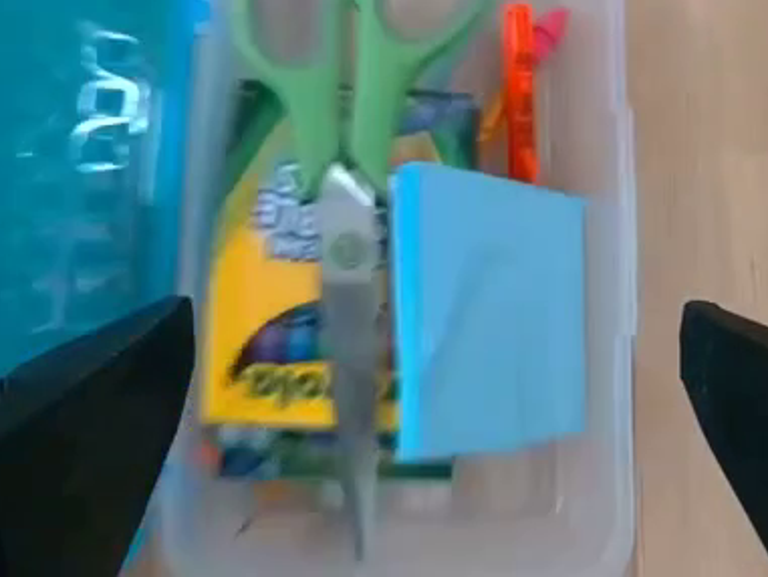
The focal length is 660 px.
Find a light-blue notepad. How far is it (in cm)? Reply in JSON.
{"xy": [488, 233], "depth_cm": 18.4}
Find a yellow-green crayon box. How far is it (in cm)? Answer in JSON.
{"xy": [263, 358], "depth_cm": 17.5}
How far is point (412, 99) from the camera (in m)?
0.19
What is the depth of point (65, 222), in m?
0.21
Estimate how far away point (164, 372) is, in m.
0.09
